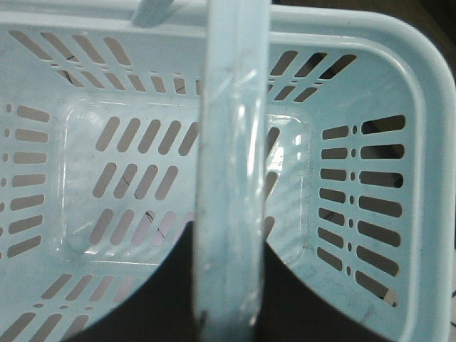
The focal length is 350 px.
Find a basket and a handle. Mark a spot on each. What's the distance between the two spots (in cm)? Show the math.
Basket: at (102, 108), depth ≈ 30.9 cm
Handle: at (229, 231), depth ≈ 7.6 cm
Offset across the image ≈ 12.0 cm
Depth offset = 30.9 − 7.6 = 23.3 cm
Distance = √(offset across the image² + depth offset²) = √(12.0² + 23.3²) = 26.2 cm
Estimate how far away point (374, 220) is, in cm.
21.5
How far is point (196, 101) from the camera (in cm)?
31.3
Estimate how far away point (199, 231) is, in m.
0.077
